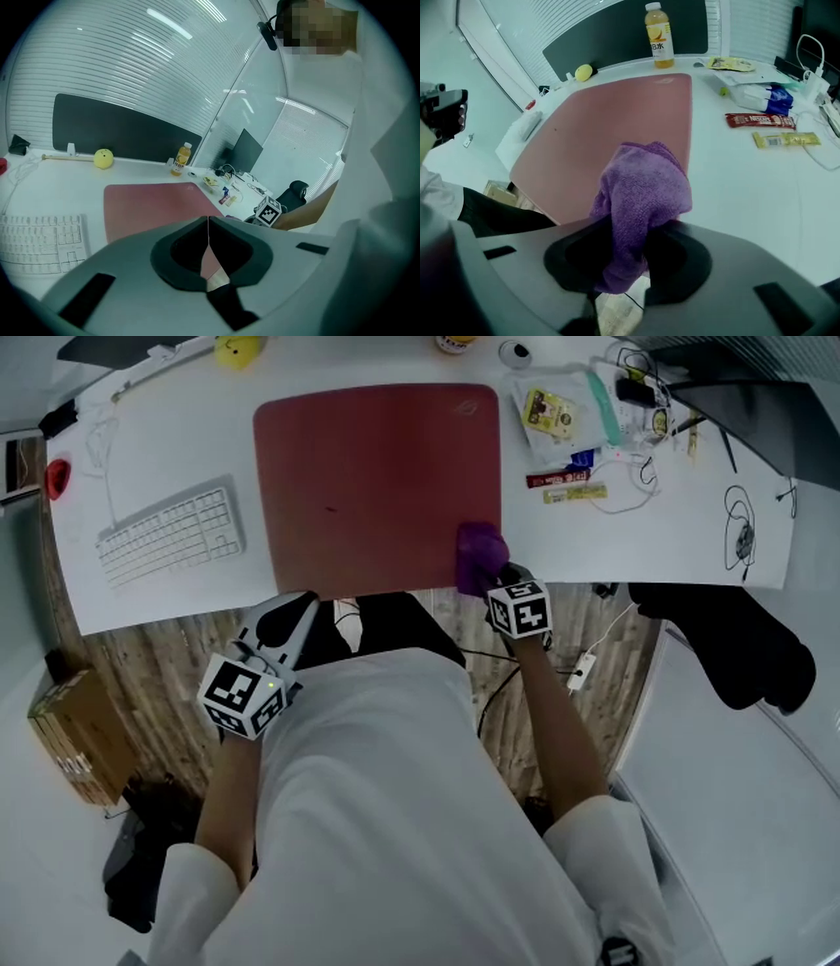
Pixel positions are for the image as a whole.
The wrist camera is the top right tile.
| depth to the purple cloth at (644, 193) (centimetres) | 8.4 |
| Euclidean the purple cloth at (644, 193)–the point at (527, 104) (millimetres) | 2297 |
